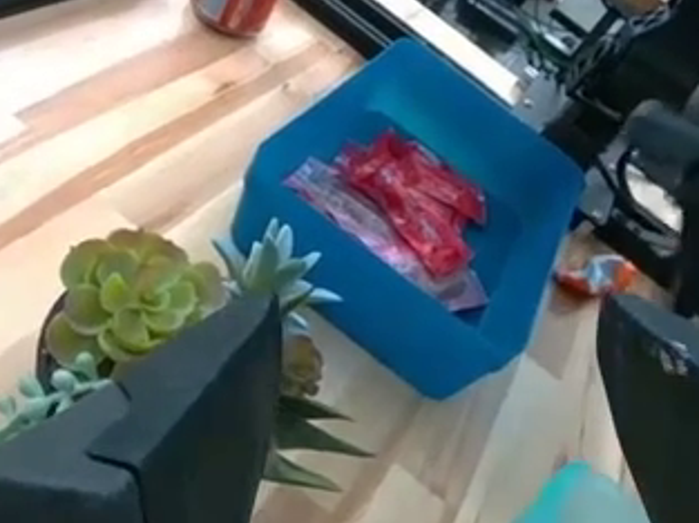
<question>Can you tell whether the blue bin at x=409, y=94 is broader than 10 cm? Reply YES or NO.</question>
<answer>YES</answer>
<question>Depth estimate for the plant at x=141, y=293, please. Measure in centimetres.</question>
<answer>28.5 cm</answer>
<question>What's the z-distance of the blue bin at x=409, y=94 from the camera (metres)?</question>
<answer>0.606 m</answer>
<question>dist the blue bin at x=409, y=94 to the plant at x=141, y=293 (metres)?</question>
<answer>0.365 m</answer>
